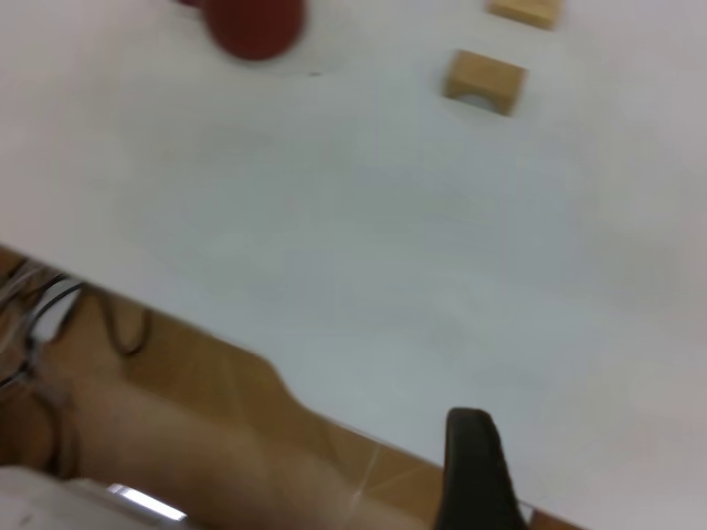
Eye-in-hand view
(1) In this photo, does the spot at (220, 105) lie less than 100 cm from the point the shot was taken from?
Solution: Yes
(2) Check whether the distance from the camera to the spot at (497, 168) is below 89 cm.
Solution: Yes
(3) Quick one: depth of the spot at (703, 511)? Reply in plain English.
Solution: Roughly 45.8 cm from the viewpoint.
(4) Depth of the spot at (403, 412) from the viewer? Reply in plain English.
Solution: I'd say 48.8 cm.
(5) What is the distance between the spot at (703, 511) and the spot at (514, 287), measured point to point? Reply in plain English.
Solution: About 19.7 cm.
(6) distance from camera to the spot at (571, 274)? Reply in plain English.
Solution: It's about 52.1 cm away.
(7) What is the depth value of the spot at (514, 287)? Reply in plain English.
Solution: 51.9 cm or so.
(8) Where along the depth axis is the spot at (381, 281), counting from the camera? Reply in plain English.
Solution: Looks like 52.5 cm.
